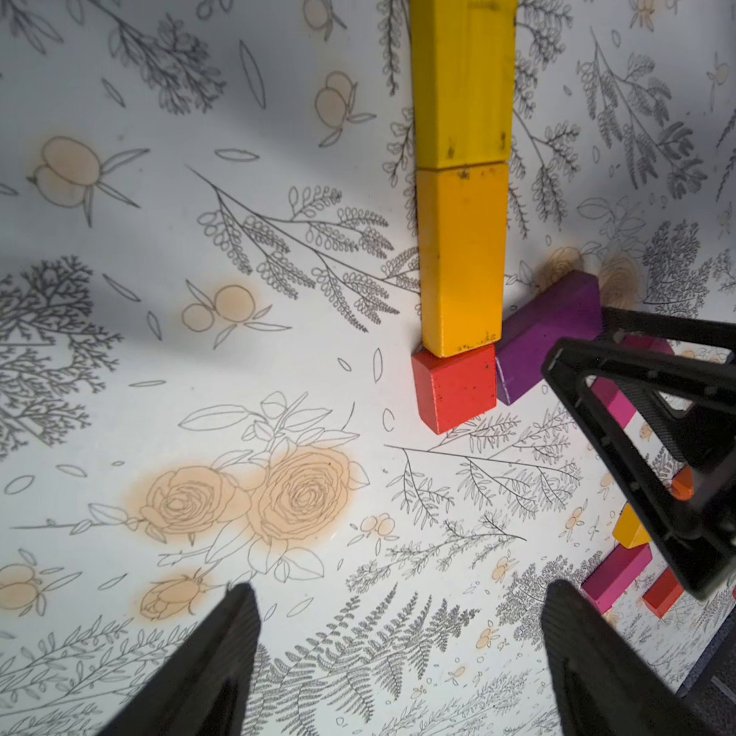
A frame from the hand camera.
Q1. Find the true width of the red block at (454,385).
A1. 3.3 cm or so.

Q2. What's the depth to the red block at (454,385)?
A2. Depth: 16.0 cm.

